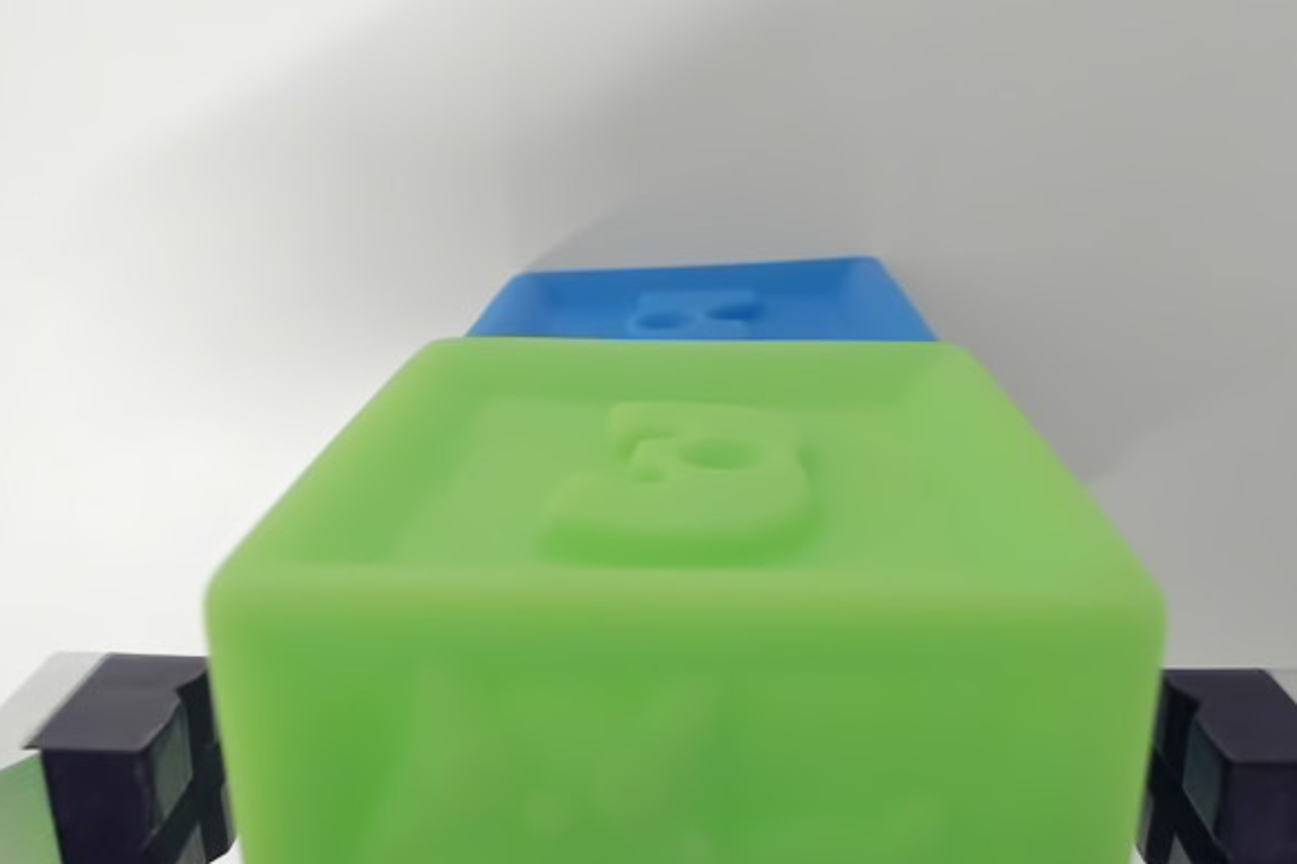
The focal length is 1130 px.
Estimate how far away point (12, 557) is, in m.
0.179
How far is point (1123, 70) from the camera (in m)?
0.156
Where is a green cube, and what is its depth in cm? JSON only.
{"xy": [621, 635], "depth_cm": 6.4}
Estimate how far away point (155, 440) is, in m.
0.173
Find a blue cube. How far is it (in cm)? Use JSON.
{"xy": [844, 300], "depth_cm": 14.7}
